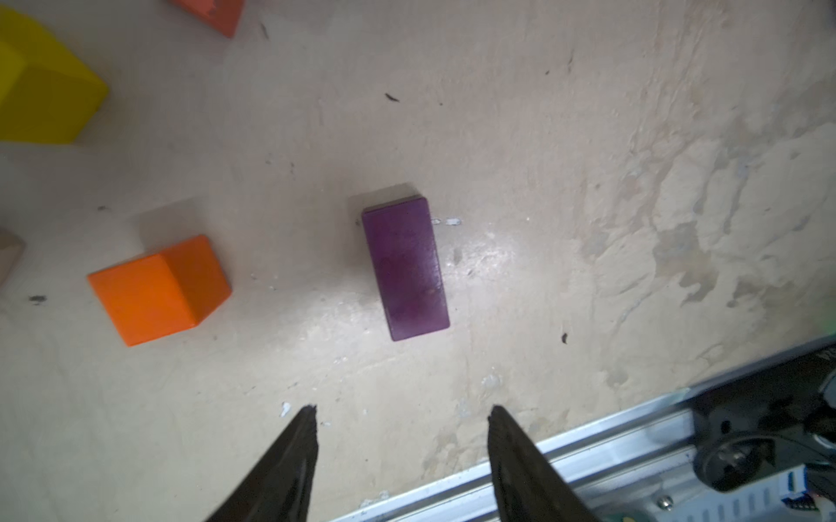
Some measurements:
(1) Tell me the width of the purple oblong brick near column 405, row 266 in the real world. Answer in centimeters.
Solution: ~2.8 centimeters
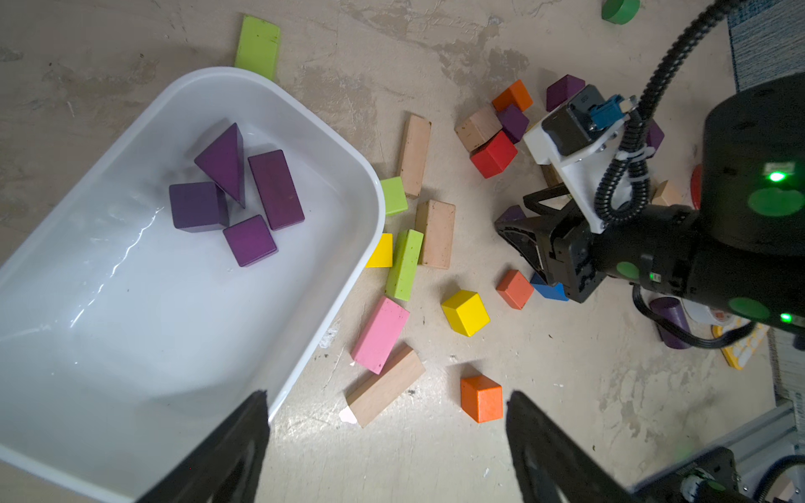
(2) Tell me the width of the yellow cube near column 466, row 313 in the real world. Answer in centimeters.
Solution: ~3.8 centimeters
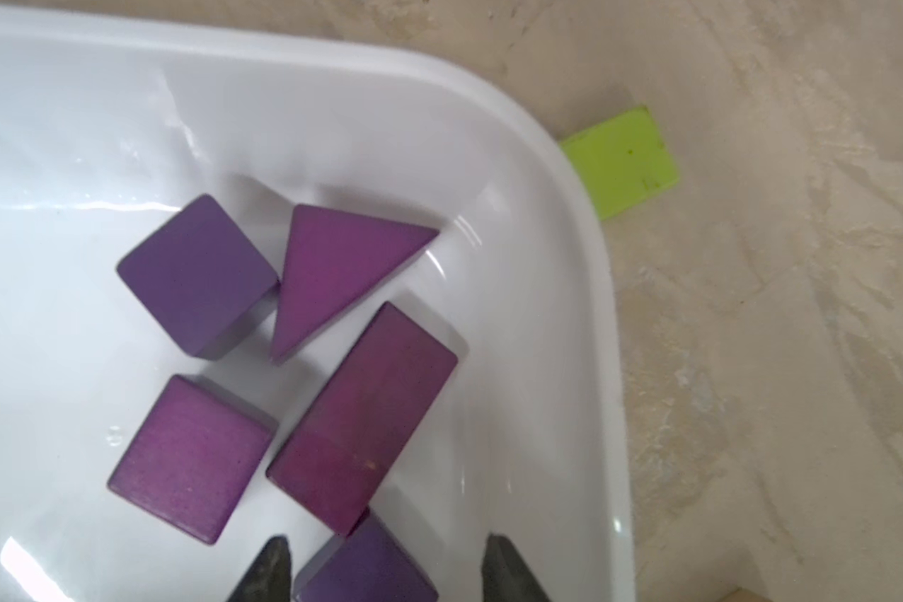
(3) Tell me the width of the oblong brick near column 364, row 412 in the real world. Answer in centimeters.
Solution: ~2.9 centimeters
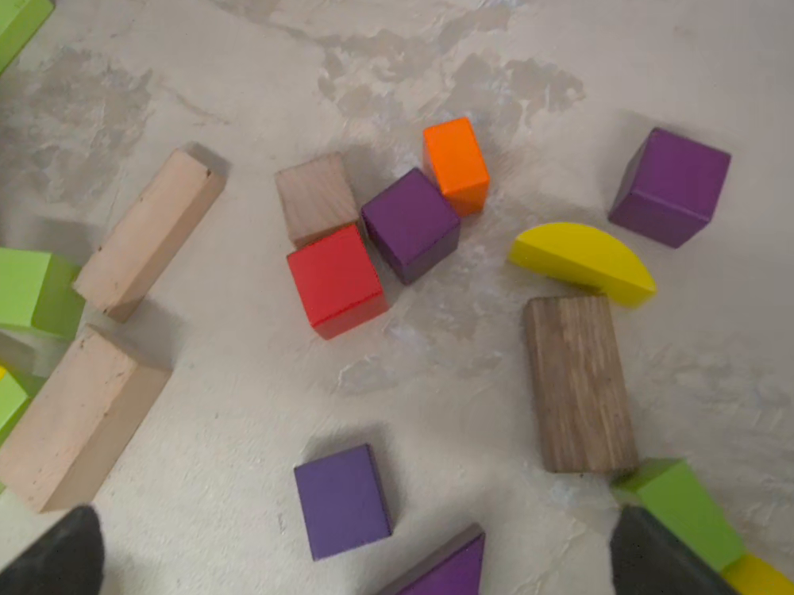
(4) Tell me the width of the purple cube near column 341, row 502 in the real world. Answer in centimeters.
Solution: ~3.0 centimeters
